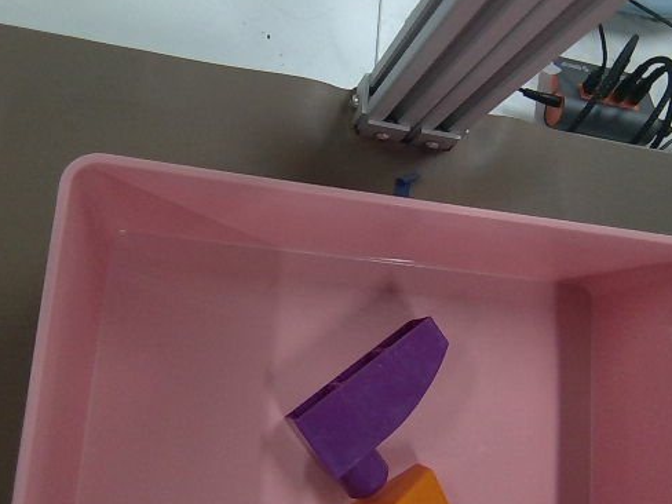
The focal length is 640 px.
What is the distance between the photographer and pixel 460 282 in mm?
399

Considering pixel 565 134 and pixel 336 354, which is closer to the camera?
pixel 336 354

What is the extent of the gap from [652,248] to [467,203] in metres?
0.117

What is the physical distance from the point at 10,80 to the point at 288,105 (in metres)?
0.154

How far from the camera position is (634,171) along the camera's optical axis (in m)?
0.449

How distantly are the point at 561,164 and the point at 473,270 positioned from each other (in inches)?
4.11

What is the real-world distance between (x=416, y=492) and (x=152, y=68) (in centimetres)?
28.2

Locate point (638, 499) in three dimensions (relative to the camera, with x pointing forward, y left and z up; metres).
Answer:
(0.362, -0.173, -0.141)

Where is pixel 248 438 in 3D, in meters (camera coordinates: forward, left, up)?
(0.352, 0.048, -0.102)

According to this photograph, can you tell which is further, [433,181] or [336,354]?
[433,181]

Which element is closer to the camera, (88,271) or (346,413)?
(88,271)

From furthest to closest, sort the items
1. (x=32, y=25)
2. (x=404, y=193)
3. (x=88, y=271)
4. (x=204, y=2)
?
(x=204, y=2)
(x=32, y=25)
(x=404, y=193)
(x=88, y=271)

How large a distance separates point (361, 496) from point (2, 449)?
0.606 ft

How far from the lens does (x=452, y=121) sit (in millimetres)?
377

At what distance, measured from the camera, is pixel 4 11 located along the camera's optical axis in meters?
0.468

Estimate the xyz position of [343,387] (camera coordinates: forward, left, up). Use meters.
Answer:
(0.337, -0.004, -0.072)

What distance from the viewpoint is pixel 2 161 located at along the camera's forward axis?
0.347 metres

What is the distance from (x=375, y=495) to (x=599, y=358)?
17.0 centimetres

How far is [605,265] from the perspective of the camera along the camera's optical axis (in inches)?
14.50

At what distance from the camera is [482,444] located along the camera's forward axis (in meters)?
0.385

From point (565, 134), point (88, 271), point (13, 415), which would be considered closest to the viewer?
point (88, 271)

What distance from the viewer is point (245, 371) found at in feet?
1.174

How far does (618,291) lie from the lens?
0.397 meters
